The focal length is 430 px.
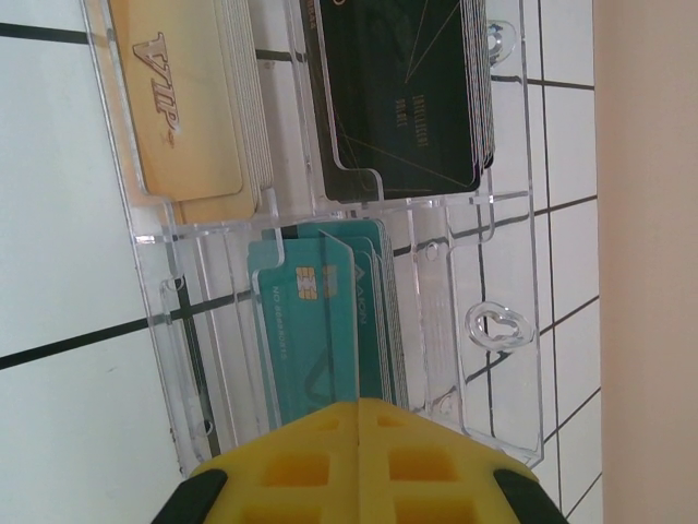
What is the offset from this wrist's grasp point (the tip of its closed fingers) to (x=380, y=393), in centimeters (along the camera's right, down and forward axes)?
(0.7, 0.4, 3.6)

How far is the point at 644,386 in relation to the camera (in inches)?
17.27

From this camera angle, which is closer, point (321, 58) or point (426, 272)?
point (321, 58)

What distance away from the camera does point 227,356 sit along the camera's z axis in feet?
0.588

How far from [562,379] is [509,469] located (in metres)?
0.375

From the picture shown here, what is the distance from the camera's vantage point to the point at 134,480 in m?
0.161

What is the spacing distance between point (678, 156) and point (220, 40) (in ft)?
1.391

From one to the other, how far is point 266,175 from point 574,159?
342 millimetres

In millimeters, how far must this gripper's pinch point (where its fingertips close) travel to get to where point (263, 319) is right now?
72

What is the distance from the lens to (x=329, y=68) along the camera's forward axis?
5.38 inches

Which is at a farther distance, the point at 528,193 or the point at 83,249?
the point at 528,193

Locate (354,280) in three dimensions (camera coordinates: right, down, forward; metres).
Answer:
(0.002, 0.004, 0.129)

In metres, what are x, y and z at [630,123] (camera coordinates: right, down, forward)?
(0.266, -0.134, 0.401)

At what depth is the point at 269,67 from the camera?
18.5 centimetres

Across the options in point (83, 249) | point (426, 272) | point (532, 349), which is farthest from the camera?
point (532, 349)

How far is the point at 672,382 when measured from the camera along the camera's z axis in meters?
0.421

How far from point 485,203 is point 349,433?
25.1 cm

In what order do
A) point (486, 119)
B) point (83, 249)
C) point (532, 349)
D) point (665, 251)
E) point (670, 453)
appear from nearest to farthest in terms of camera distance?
1. point (486, 119)
2. point (83, 249)
3. point (532, 349)
4. point (665, 251)
5. point (670, 453)

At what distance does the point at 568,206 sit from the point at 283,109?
28.9cm

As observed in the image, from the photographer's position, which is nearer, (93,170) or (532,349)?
(93,170)

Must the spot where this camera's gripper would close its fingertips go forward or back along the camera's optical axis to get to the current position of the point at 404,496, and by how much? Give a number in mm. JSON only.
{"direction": "back", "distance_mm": 36}

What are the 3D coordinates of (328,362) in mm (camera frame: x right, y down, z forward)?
(-6, 31, 141)

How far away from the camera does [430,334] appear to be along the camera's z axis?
0.867 ft

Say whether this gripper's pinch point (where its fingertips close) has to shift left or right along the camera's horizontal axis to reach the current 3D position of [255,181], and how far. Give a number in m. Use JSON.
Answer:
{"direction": "left", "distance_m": 0.029}

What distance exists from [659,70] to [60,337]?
0.483m

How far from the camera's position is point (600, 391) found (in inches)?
17.71

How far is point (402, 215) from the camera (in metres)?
0.243
